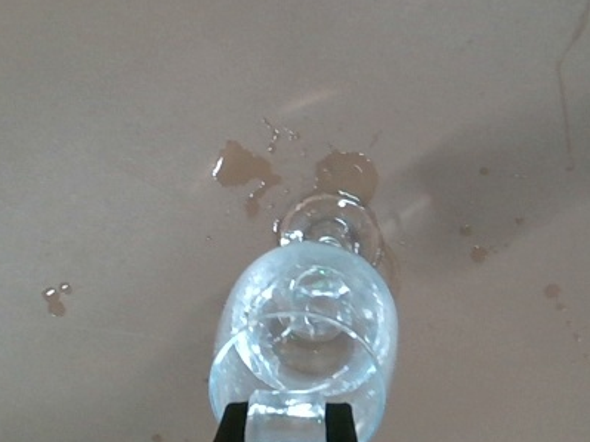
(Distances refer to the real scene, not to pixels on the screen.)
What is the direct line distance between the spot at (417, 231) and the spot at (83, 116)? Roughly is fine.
9 inches

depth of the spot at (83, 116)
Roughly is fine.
16 inches

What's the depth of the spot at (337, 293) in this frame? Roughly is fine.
9 inches

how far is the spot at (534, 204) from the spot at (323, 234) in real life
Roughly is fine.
6 inches

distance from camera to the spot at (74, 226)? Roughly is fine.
16 inches

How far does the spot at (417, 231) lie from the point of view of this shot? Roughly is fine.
15 inches

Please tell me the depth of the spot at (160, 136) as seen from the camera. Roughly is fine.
15 inches

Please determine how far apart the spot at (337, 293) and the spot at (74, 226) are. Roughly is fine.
10 inches

